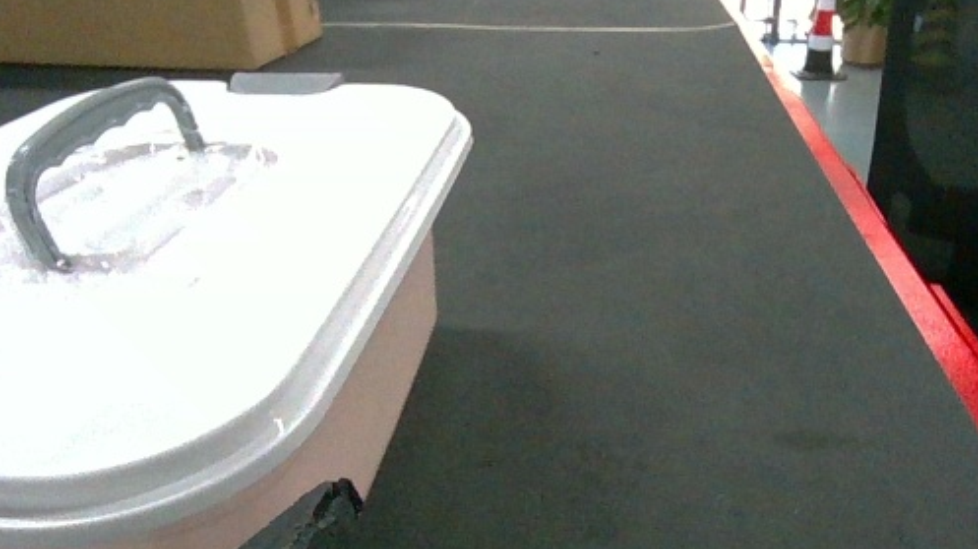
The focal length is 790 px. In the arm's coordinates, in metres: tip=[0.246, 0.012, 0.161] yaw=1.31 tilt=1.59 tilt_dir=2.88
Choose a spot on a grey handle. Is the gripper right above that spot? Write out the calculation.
Grey handle: at (105, 111)
Spot straight below the gripper: below the image
Offset right in the image ≈ -0.218 m
Offset up in the image ≈ 0.249 m
Image right, in the arm's axes = (cos(yaw), sin(yaw)) = (cos(1.31), sin(1.31)) = (0.258, 0.966)
Image up, in the arm's axes = (-sin(yaw), cos(yaw)) = (-0.966, 0.258)
Move = offset right · image right + offset up · image up = -0.218 · (0.258, 0.966) + 0.249 · (-0.966, 0.258) = (-0.297, -0.146) m
Goal = tip + move = (0.246, 0.012) + (-0.297, -0.146) = (-0.051, -0.134) m
Length of the move = √((-0.297)² + (-0.146)²) = 0.331 m
Lined up (within 0.02 m)? 0.331 ≥ 0.02, so no
